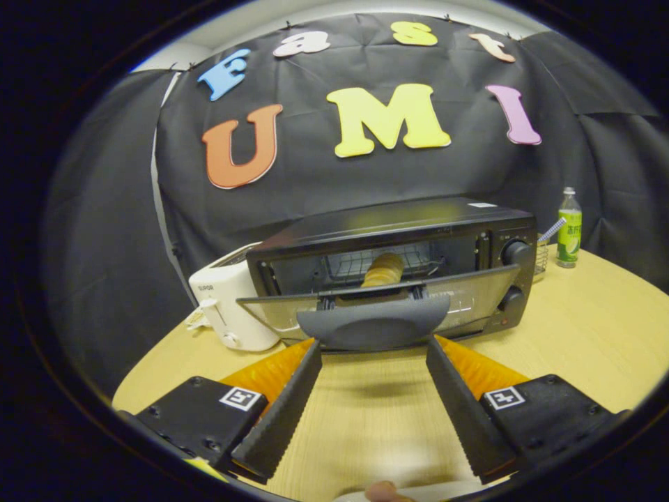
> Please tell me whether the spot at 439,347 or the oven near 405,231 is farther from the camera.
oven near 405,231
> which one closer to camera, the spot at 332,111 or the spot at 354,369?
spot at 354,369
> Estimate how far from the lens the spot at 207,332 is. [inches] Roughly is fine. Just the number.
16
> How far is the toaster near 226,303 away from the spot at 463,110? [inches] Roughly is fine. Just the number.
33
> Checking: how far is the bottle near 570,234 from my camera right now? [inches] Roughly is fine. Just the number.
11
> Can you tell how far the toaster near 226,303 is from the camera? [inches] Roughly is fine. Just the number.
12
